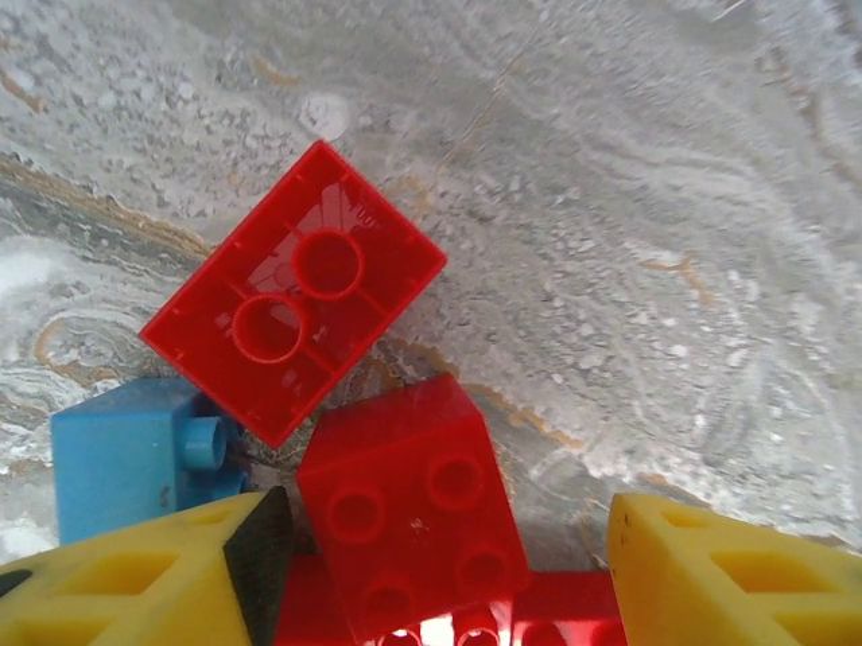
(1) Sweeping the upside-down red brick seen at (296, 291) closer to the blue brick seen at (136, 451): fingers go on which side of the upside-down red brick seen at (296, 291), right or left, in the camera view?
Solution: Right.
(2) Suppose the image is mirrored top-to-bottom; is the blue brick seen at (136, 451) then positioned lower in it than the upside-down red brick seen at (296, 291)?
Solution: No.
(3) From the camera's viewpoint, would 'go right of the upside-down red brick seen at (296, 291)' be a good hint for finding the blue brick seen at (136, 451)?
Solution: No.
